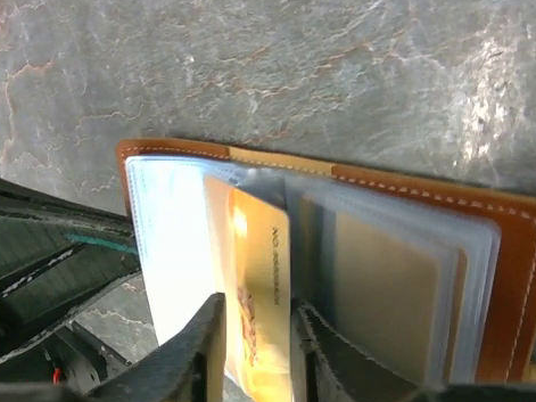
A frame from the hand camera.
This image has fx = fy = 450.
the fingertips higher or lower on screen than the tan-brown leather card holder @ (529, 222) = lower
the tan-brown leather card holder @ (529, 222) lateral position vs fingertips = 0.060 metres to the right
